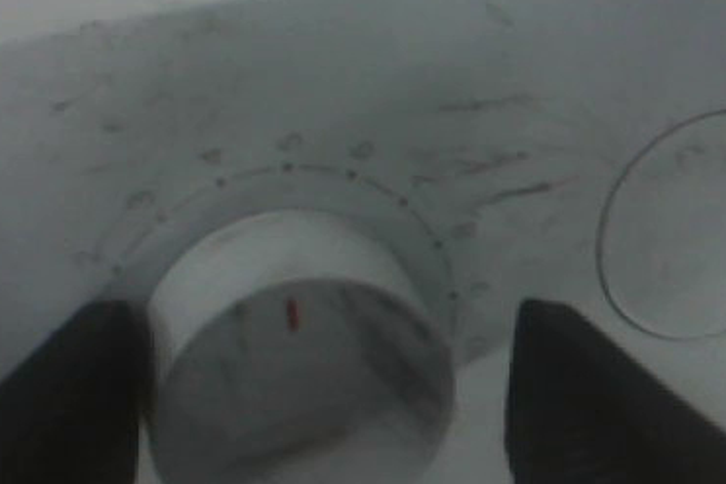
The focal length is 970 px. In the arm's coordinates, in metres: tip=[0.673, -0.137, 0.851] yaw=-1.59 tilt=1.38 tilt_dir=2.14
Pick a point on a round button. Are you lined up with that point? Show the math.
Round button: at (709, 219)
Going straight down, the gripper lands at: (315, 375)
Gap right in the picture ≈ -0.010 m, ignoring height (the point only appears right of the landing spot because of the viewpoint)
Gap up in the picture ≈ -0.002 m
Picture right, in the arm's axes = (cos(yaw), sin(yaw)) = (cos(-1.59), sin(-1.59)) = (-0.019, -1.000)
Picture up, in the arm's axes = (-sin(yaw), cos(yaw)) = (1.000, -0.019)
Move = gap right × picture right + gap up × picture up = -0.010 × (-0.019, -1.000) + (-0.002) × (1.000, -0.019) = (-0.002, 0.010) m
New position = tip + move = (0.673, -0.137) + (-0.002, 0.010) = (0.671, -0.127) m
Distance to move = √((-0.002)² + 0.010²) = 0.010 m
Lined up (within 0.02 m)? 0.010 < 0.02, so yes
